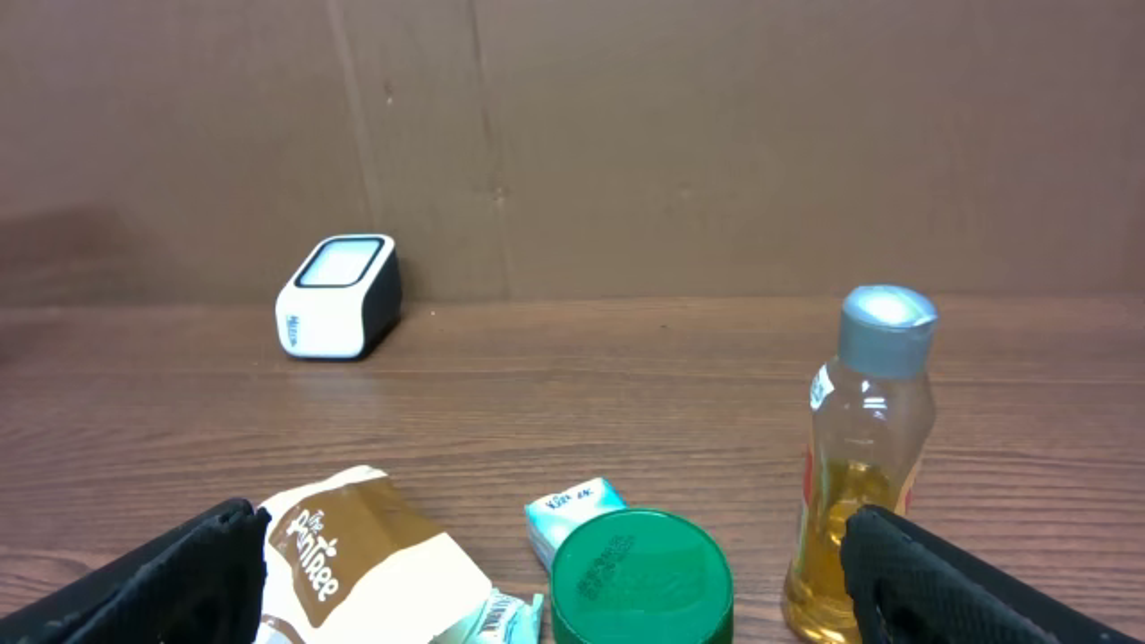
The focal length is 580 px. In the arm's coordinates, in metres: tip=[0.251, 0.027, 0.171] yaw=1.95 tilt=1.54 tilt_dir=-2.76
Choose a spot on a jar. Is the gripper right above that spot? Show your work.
Jar: pixel (639, 576)
Spot straight below the gripper: below the image
Offset right in the image ≈ 0.017 m
Offset up in the image ≈ 0.076 m
Image right, in the arm's axes = (cos(yaw), sin(yaw)) = (cos(1.95), sin(1.95)) = (-0.370, 0.929)
Image up, in the arm's axes = (-sin(yaw), cos(yaw)) = (-0.929, -0.370)
Move = offset right · image right + offset up · image up = 0.017 · (-0.370, 0.929) + 0.076 · (-0.929, -0.370) = (-0.077, -0.012) m
Target = tip + move = (0.251, 0.027) + (-0.077, -0.012) = (0.174, 0.015) m
Length of the move = √((-0.077)² + (-0.012)²) = 0.078 m
Lined up (within 0.02 m)? 0.078 ≥ 0.02, so no
